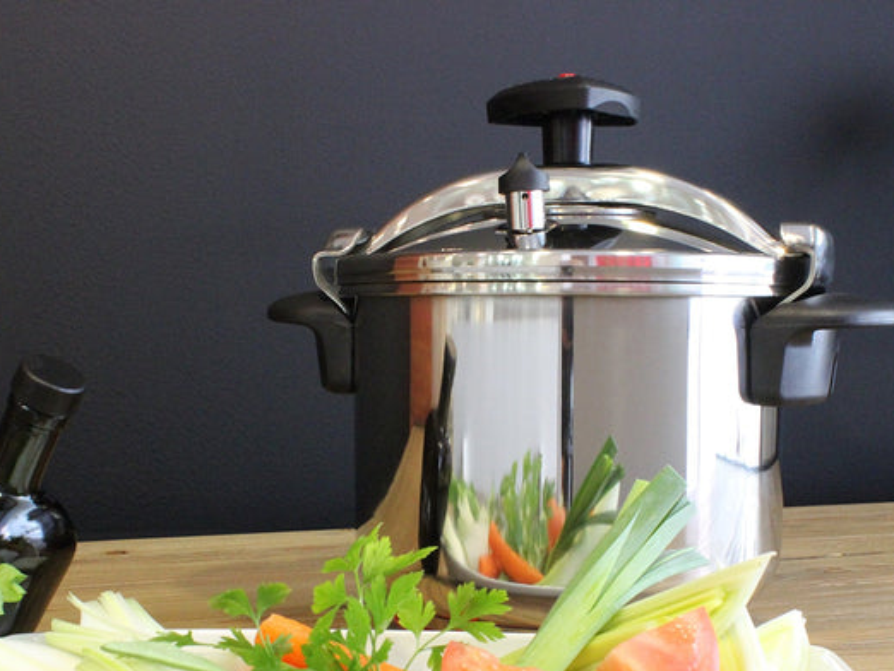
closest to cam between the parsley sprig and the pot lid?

The closer one is the parsley sprig.

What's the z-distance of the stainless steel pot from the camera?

Somewhere near 897 millimeters.

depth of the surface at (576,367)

Somewhere near 897 millimeters.

